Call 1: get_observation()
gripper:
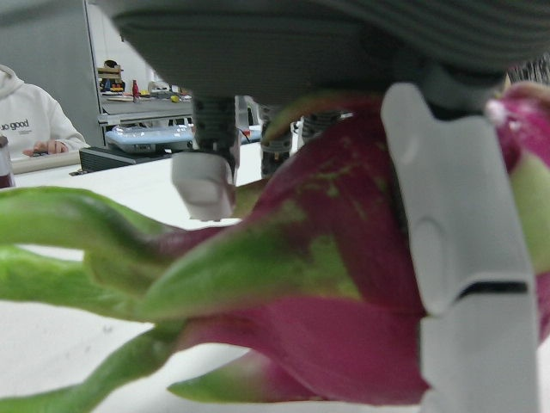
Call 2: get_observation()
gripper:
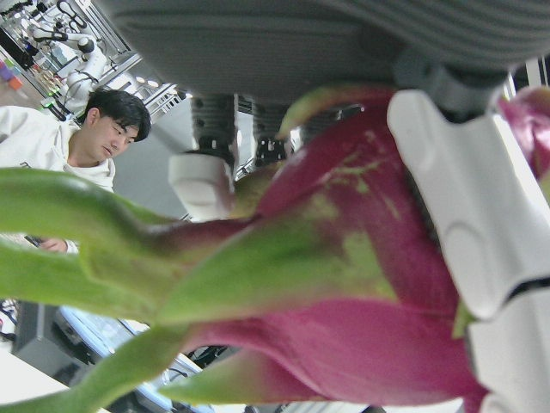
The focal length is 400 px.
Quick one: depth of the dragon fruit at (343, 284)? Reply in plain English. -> Approximately 91 mm.
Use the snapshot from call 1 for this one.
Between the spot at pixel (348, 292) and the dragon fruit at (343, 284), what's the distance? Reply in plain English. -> approx 2 mm
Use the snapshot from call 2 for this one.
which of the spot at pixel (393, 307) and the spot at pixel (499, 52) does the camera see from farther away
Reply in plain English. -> Probably the spot at pixel (393, 307).
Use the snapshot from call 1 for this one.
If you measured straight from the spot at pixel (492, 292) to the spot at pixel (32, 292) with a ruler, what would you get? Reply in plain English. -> Around 128 mm.
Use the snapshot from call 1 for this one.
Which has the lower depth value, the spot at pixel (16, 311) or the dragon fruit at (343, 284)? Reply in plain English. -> It looks like the dragon fruit at (343, 284) is nearer.
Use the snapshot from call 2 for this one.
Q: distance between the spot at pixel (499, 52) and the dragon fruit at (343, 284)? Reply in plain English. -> Somewhere around 55 mm.
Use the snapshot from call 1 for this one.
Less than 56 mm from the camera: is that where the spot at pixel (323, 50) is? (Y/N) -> N
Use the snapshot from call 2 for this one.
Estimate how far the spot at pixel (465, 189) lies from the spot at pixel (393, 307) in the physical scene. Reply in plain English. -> About 34 mm, straight-line.
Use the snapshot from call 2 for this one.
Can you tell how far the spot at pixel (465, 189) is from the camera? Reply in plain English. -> 68 mm.
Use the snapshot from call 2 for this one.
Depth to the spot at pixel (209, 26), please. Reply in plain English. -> 79 mm.
